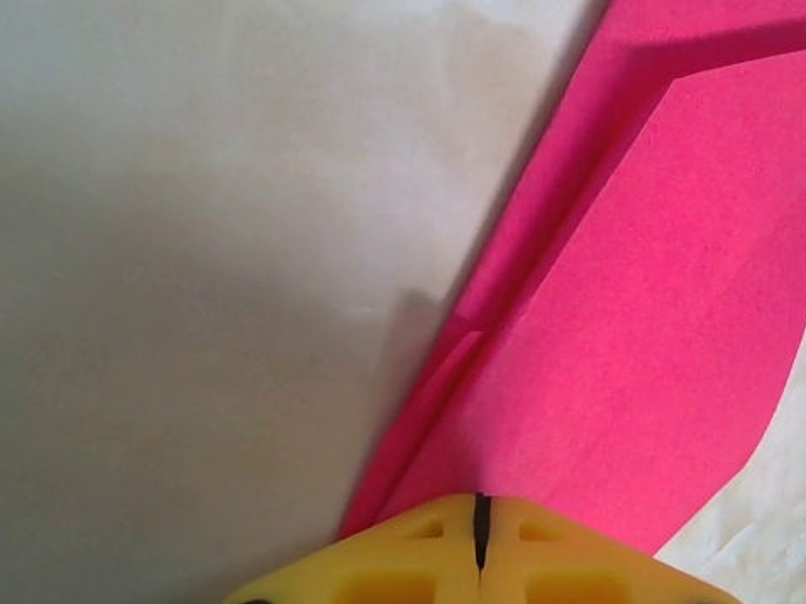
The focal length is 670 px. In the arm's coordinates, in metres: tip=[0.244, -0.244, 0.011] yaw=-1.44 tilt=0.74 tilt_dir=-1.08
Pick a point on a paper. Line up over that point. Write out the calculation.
Paper: at (605, 376)
Going straight down, the gripper lands at: (467, 524)
Offset right in the image: about 0.025 m
Offset up in the image: about 0.018 m
Image right, in the arm's axes = (cos(yaw), sin(yaw)) = (cos(-1.44), sin(-1.44)) = (0.130, -0.991)
Image up, in the arm's axes = (-sin(yaw), cos(yaw)) = (0.991, 0.130)
Move = offset right * image right + offset up * image up = 0.025 * (0.130, -0.991) + 0.018 * (0.991, 0.130) = (0.021, -0.022) m
New position = tip + move = (0.244, -0.244) + (0.021, -0.022) = (0.265, -0.266) m
Distance to move = sqrt(0.021^2 + (-0.022)^2) = 0.030 m
Lined up to begin with (within 0.02 m)? 0.030 >= 0.02, so no
